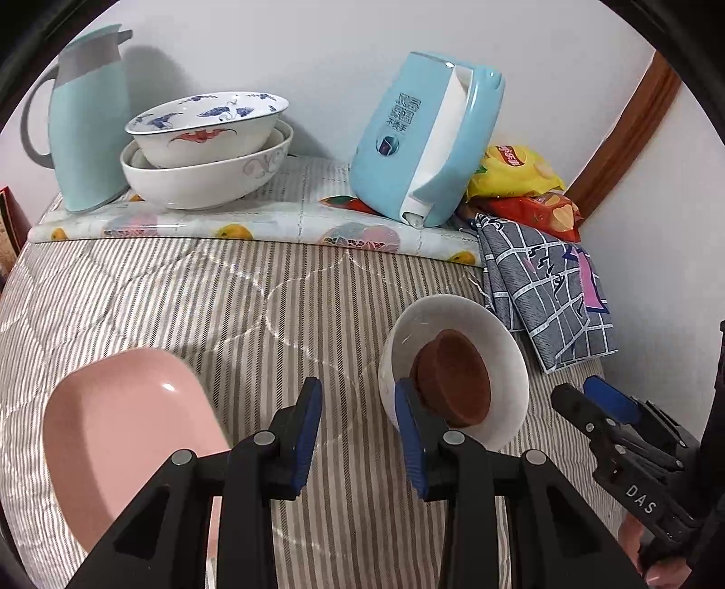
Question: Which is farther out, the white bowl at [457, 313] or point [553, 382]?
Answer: Point [553, 382]

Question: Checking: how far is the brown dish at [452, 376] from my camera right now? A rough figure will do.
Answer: 18 cm

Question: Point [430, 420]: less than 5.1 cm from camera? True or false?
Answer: False

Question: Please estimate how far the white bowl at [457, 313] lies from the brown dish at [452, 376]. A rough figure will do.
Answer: 5 cm

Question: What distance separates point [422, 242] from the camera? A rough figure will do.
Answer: 28 cm

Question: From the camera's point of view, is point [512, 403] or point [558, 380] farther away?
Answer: Point [558, 380]

